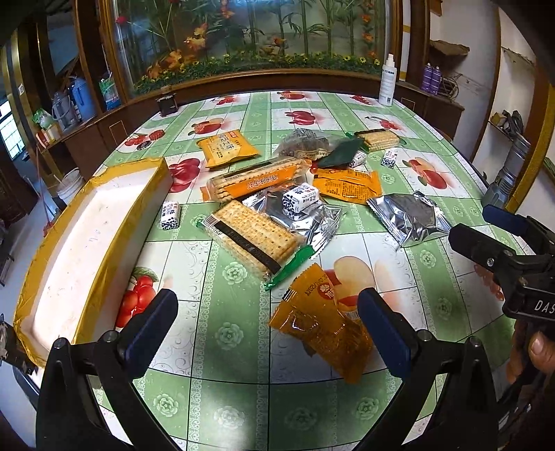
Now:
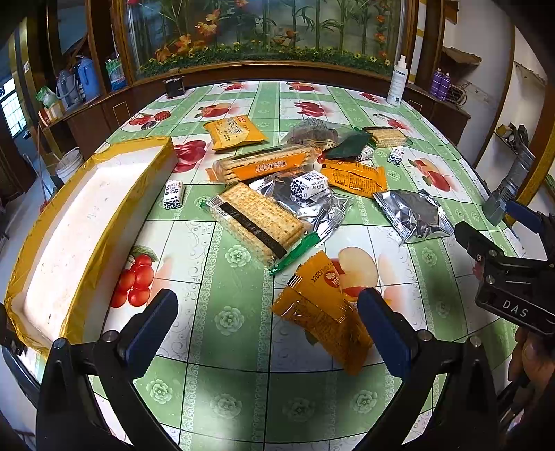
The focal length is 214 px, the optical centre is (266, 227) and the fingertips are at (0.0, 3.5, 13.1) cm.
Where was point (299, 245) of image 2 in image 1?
[293, 259]
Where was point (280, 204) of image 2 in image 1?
[273, 219]
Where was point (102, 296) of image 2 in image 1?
[107, 317]
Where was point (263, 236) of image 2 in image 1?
[256, 253]
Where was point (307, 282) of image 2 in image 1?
[301, 295]
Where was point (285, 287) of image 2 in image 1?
[280, 301]
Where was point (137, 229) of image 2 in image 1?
[138, 251]
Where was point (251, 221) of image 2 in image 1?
[245, 238]
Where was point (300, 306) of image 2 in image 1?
[296, 319]
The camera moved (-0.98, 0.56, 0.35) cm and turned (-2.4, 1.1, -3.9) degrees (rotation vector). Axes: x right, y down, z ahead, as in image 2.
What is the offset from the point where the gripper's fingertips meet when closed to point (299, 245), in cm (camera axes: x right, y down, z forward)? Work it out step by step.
Same point in image 1: (293, 259)
Lens distortion: small
Without the rotation = (293, 259) rotated by (2.4, -1.1, 3.9) degrees = (287, 251)
Parallax in x = 287 - 299 = -12 px
Pixels from centre = 287 - 266 = 21 px
Depth = (focal length · move right - pixels from centre · move ahead) / parallax = (214 · (-0.98) - 21 · 0.35) / (-12) = (-209.72 - 7.35) / (-12) = -217.07 / (-12) = 18.1 cm
Right of the camera = (x - centre x) · depth / focal length = (299 - 266) · 18.1 / 214 = 2.8 cm
Down from the camera = (y - centre y) · depth / focal length = (245 - 227) · 18.1 / 214 = 1.5 cm
Offset = (right, down, depth) - fingertips = (2.8, 1.5, 18.1) - (0.0, 3.5, 13.1) = (2.8, -2.0, 5.0) cm
Between the fingers? no
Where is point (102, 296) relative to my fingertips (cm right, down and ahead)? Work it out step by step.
Same point in image 1: (107, 317)
Lens distortion: too large to triangulate
Estimated depth ≈ 13.7 cm
Right of the camera ≈ -14.2 cm
Down from the camera ≈ 5.9 cm
Offset = (right, down, depth) - fingertips = (-14.2, 5.9, 13.7) - (0.0, 3.5, 13.1) = (-14.2, 2.4, 0.6) cm
Between the fingers? no
